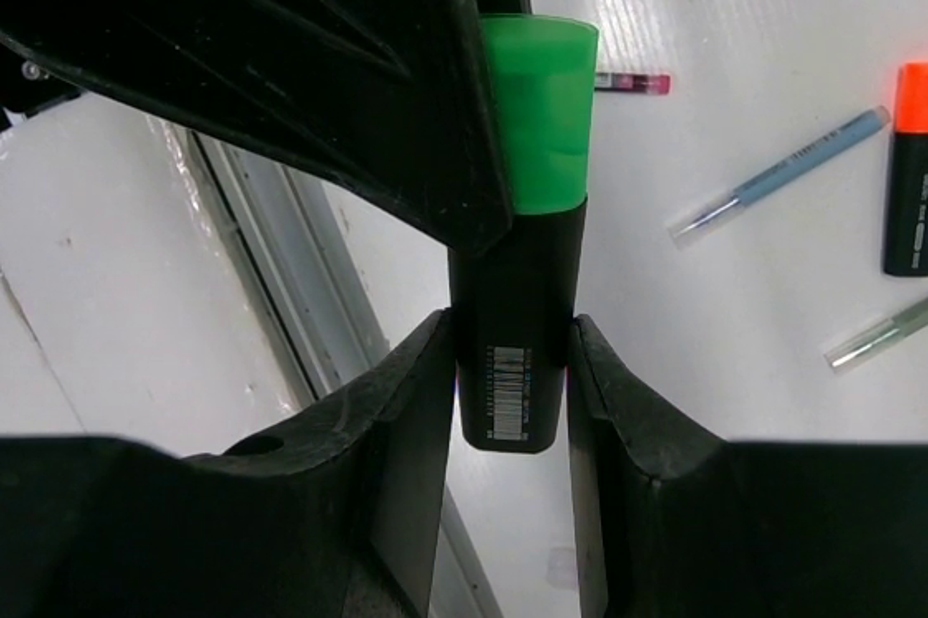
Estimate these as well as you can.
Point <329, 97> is 24.4 centimetres above the tabletop.
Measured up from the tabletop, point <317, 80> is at 24.5 centimetres.
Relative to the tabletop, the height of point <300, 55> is 24.7 centimetres.
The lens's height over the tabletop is 33.8 centimetres.
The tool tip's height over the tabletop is 19.9 centimetres.
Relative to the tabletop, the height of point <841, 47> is 0.0 centimetres.
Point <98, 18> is 25.3 centimetres above the tabletop.
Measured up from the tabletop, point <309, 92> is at 24.4 centimetres.
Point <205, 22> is 24.9 centimetres above the tabletop.
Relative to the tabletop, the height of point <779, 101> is 0.0 centimetres.
